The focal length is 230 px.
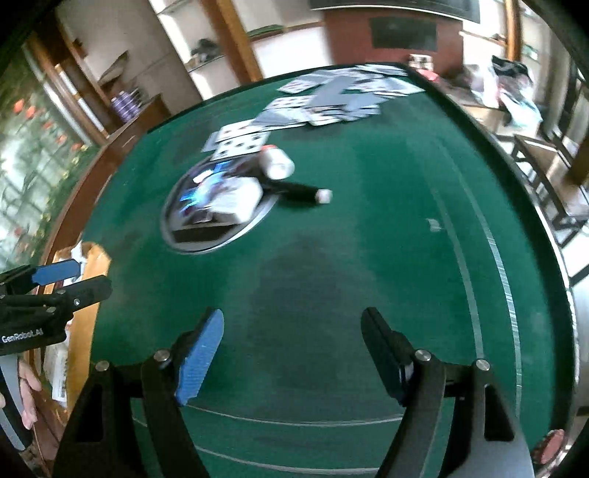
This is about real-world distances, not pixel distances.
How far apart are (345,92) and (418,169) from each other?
245mm

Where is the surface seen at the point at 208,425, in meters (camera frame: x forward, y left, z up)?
(0.147, 0.074, -0.156)

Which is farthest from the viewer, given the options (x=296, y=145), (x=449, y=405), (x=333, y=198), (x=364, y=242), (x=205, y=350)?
(x=296, y=145)

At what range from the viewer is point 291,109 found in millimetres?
351

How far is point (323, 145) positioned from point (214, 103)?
16.48 inches

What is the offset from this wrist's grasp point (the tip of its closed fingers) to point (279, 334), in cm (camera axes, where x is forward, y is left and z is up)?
(4.7, 1.2, -3.3)

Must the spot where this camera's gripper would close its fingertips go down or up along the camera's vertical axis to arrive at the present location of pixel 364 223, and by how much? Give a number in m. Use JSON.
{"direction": "up", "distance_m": 0.061}

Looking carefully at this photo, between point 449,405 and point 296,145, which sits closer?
point 449,405

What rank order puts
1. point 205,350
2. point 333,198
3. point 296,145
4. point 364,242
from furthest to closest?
point 296,145
point 333,198
point 364,242
point 205,350

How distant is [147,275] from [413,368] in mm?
297

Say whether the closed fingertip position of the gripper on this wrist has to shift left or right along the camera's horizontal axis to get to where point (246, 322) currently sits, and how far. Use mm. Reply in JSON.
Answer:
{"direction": "left", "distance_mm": 41}

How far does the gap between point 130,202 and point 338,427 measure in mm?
481

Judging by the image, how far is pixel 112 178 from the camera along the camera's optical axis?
0.483m

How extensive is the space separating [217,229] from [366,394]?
0.728ft

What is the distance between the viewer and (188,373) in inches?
2.63

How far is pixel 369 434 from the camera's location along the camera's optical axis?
119 mm

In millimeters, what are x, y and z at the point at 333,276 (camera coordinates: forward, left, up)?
(190, -35, -23)

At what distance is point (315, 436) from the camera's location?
12.8cm

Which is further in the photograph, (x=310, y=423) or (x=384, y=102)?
(x=384, y=102)

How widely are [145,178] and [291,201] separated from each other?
1.162 feet

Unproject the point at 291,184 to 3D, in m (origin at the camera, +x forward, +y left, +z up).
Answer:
(0.239, 0.001, 0.070)

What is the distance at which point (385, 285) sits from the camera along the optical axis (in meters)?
0.173

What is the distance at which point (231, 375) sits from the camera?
0.168 m

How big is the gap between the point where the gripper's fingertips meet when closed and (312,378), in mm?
68

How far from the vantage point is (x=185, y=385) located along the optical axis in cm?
6.3

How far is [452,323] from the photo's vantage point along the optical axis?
141mm
